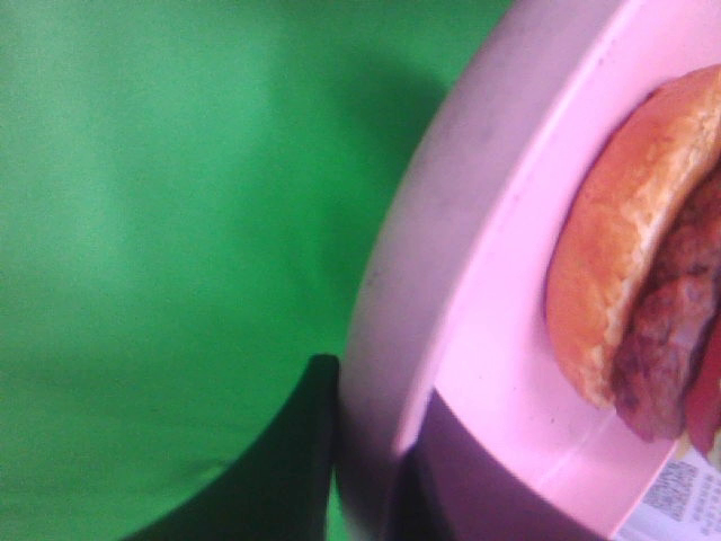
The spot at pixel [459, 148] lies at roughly 85mm from the camera.
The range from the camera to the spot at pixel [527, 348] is 164mm.
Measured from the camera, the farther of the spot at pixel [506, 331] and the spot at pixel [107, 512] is the spot at pixel [107, 512].
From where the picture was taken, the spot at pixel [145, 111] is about 171mm away.
